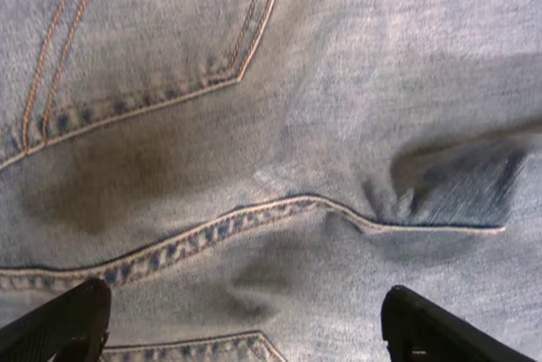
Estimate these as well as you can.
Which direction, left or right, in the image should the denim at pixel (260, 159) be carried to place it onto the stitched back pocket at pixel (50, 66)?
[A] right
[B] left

B

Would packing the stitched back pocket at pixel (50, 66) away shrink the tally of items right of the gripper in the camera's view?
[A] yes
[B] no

B

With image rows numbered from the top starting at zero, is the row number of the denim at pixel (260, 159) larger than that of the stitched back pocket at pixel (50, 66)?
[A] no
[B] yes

B

